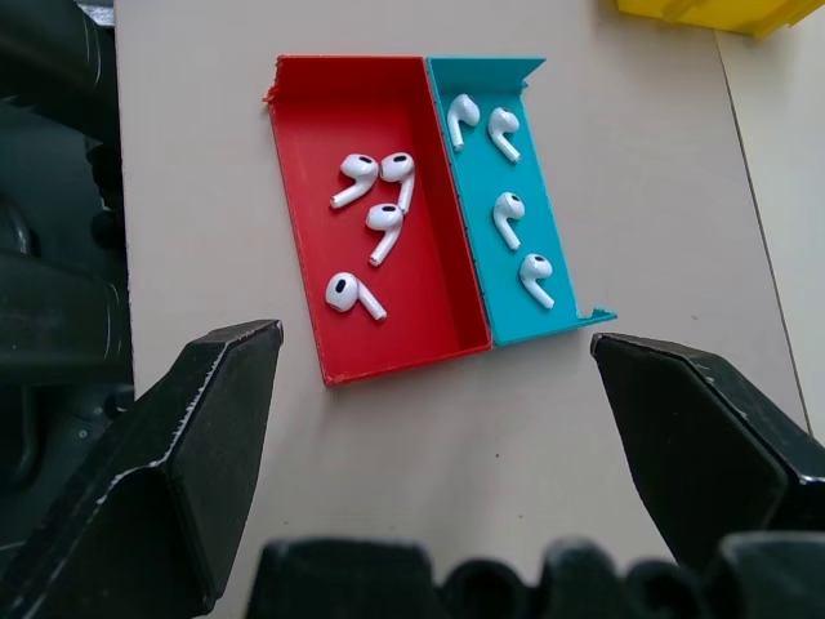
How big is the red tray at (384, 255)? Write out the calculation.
Physical size ≈ 14.7 cm
Edge pixels: (341, 57), (409, 368)
Size in pixels = √((409 − 341)² + (368 − 57)²) = 318 px
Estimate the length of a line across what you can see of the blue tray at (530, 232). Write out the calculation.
Physical size ≈ 14.6 cm
Edge pixels: (488, 58), (555, 331)
Size in pixels = √((555 − 488)² + (331 − 58)²) = 281 px
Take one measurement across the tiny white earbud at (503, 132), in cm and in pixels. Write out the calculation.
Physical size ≈ 2.3 cm
Edge pixels: (502, 108), (504, 153)
Size in pixels = √((504 − 502)² + (153 − 108)²) = 45 px
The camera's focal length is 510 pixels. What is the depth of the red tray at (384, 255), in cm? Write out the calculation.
Depth = focal length × physical size ÷ size in pixels = 510 × 14.7 ÷ 318 = 23.6 cm
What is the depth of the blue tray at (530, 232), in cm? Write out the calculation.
Depth = focal length × physical size ÷ size in pixels = 510 × 14.6 ÷ 281 = 26.5 cm
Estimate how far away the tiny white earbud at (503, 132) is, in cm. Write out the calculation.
Depth = focal length × physical size ÷ size in pixels = 510 × 2.3 ÷ 45 = 26.1 cm
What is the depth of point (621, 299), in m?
0.289
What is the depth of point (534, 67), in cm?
27.5
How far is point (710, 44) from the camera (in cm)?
36.0
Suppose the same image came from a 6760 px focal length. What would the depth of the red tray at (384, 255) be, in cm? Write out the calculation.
Depth = focal length × physical size ÷ size in pixels = 6760 × 14.7 ÷ 318 = 312.5 cm
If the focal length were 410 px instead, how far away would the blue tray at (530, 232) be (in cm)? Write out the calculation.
Depth = focal length × physical size ÷ size in pixels = 410 × 14.6 ÷ 281 = 21.3 cm
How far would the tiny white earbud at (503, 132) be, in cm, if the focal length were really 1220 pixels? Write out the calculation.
Depth = focal length × physical size ÷ size in pixels = 1220 × 2.3 ÷ 45 = 62.4 cm
